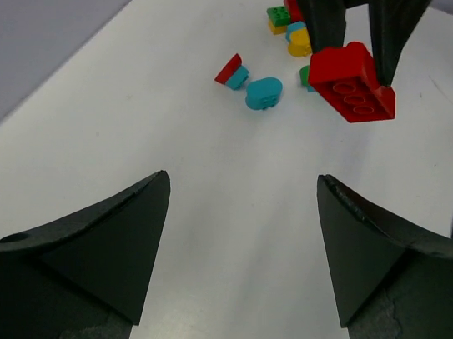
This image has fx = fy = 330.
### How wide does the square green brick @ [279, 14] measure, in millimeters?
It measures about 39 mm.

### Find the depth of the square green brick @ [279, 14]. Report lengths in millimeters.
Estimated at 628 mm.

